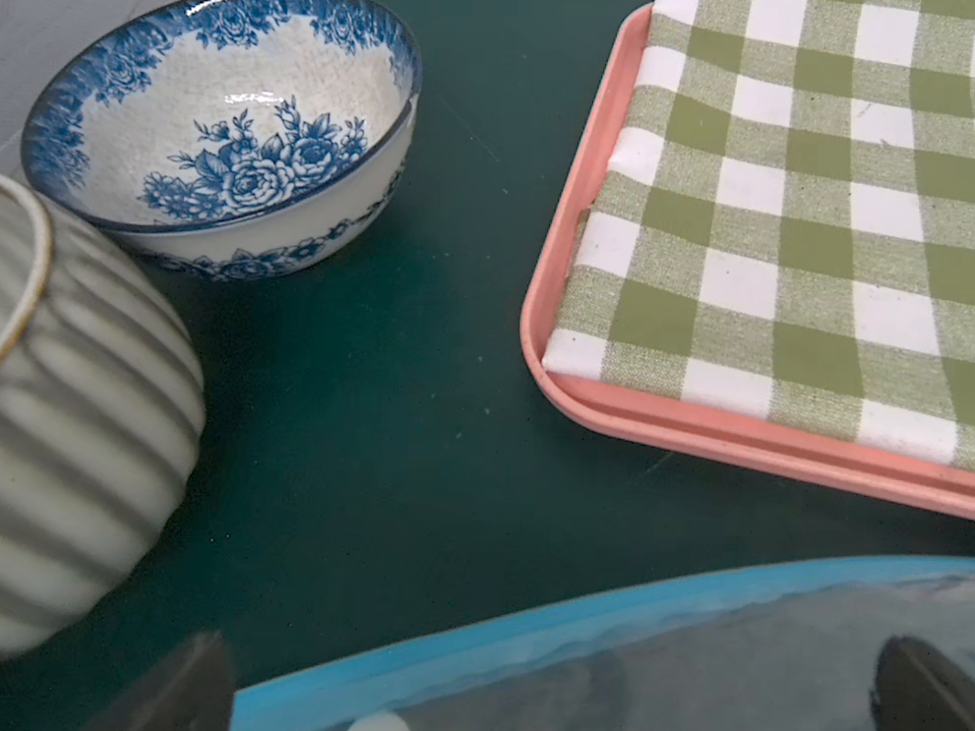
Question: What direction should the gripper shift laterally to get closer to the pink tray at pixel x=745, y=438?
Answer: right

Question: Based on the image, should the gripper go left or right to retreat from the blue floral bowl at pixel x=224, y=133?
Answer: right

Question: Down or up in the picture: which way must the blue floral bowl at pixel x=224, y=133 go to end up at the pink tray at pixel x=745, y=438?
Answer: down

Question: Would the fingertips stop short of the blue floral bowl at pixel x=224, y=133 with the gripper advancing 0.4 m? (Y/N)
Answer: N

